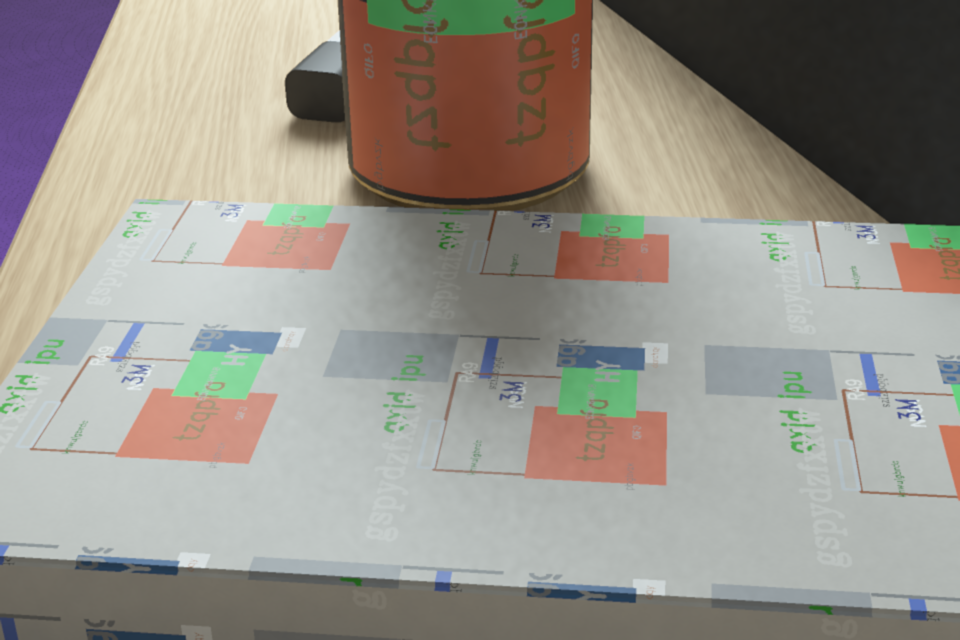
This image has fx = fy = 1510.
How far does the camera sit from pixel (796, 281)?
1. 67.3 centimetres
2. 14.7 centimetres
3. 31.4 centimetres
3
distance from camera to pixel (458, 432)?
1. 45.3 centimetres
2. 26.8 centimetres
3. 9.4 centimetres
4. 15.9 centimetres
2
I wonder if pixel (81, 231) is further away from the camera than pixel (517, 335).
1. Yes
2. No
1
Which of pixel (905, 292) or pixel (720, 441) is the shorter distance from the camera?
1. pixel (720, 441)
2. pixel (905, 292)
1
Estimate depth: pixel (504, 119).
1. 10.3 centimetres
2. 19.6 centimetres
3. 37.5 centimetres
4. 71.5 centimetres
3
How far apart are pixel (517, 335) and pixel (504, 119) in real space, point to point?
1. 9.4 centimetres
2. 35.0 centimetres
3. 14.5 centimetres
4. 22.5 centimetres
1
